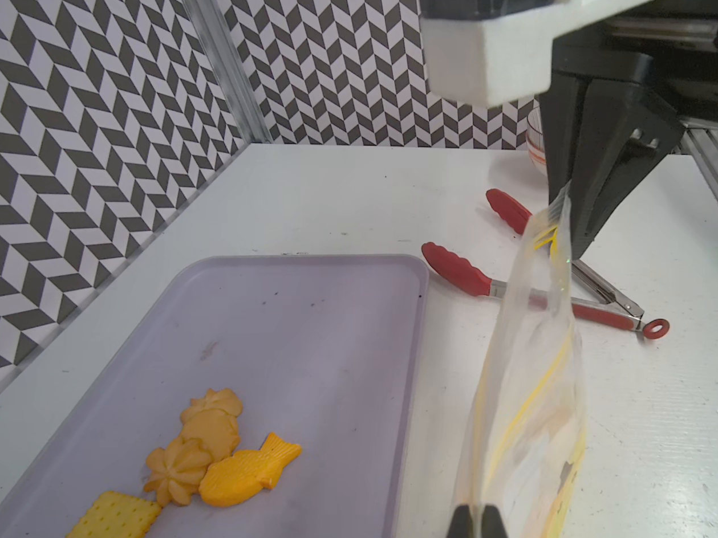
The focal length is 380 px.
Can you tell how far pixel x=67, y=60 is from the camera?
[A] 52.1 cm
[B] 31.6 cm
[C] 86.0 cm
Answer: A
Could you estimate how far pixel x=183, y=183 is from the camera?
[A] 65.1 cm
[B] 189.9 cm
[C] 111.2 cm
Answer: A
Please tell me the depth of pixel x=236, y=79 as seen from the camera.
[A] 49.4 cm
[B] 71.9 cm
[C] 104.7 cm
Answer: B
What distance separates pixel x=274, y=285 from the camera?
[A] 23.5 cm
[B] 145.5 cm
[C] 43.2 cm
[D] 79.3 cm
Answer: C
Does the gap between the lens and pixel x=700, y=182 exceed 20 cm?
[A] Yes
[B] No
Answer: A
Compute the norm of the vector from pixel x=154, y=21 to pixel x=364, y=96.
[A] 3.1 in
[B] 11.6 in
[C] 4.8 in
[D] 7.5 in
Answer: B
